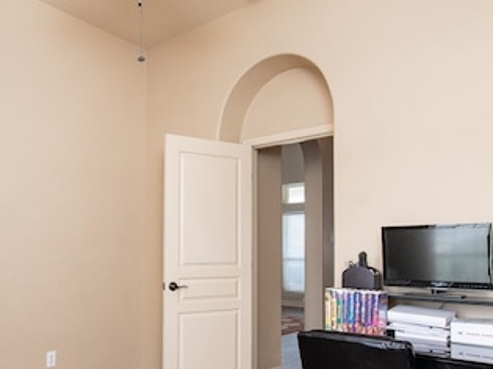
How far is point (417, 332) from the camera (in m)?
2.479
